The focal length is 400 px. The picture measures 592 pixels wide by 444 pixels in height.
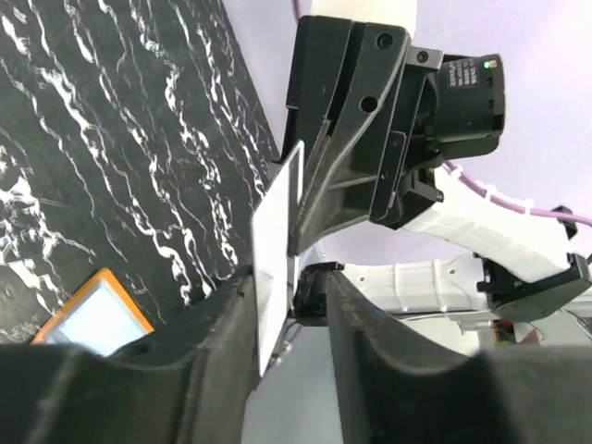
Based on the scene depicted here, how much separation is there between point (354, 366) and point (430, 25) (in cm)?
67.3

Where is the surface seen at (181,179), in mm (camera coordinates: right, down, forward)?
(-150, -55, 526)

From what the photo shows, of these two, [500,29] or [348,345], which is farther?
[500,29]

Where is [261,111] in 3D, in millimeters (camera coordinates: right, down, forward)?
(-65, -207, 751)

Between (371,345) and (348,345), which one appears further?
(348,345)

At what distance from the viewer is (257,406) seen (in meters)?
0.601

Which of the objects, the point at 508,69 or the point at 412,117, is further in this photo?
the point at 508,69

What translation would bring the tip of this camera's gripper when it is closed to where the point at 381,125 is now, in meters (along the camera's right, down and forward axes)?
(0.046, -0.069, 0.058)

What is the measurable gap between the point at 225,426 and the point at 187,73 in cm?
55.7

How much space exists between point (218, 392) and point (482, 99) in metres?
0.251

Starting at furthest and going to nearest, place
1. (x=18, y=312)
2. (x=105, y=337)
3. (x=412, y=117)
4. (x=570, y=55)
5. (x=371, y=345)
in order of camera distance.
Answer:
(x=570, y=55) → (x=105, y=337) → (x=18, y=312) → (x=412, y=117) → (x=371, y=345)

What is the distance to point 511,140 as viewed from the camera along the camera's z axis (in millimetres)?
676

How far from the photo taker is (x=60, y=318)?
13.75 inches

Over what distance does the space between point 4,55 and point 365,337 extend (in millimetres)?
409

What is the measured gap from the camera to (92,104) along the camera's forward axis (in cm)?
41.9

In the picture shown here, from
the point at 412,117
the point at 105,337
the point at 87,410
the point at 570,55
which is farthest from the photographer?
the point at 570,55

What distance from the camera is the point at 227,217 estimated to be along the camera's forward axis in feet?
1.990

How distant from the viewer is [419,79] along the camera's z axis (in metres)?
0.217

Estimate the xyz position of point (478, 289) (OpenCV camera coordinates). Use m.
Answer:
(0.220, 0.082, 0.479)

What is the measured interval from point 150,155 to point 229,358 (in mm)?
427

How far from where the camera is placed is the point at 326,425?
0.796 meters

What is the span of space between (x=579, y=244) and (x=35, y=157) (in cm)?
79.6

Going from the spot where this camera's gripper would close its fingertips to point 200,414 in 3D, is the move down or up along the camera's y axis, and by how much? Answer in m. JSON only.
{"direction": "down", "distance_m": 0.017}

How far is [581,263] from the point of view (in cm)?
40.2

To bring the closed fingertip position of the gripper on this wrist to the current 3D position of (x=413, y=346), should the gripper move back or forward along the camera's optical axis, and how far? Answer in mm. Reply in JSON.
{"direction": "back", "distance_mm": 74}

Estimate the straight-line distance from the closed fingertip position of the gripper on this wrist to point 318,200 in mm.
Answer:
39

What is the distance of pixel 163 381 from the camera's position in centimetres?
5.3
